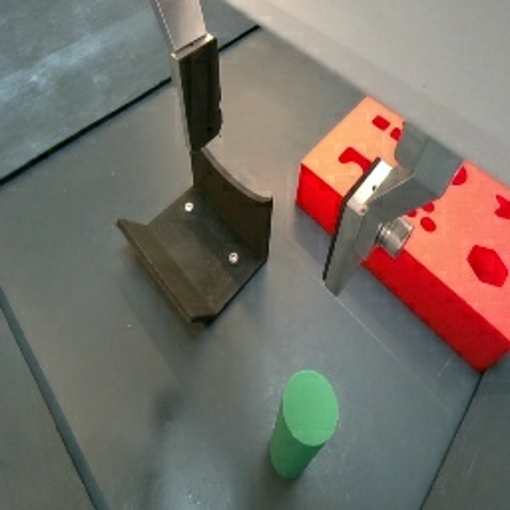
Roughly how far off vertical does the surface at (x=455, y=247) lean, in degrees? 89 degrees
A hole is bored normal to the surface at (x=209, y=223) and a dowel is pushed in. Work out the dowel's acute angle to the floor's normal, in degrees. 2 degrees
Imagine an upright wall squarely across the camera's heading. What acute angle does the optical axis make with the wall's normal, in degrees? 54 degrees
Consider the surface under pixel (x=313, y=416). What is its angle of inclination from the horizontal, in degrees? 0 degrees
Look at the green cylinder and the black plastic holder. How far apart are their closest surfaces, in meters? 0.096 m
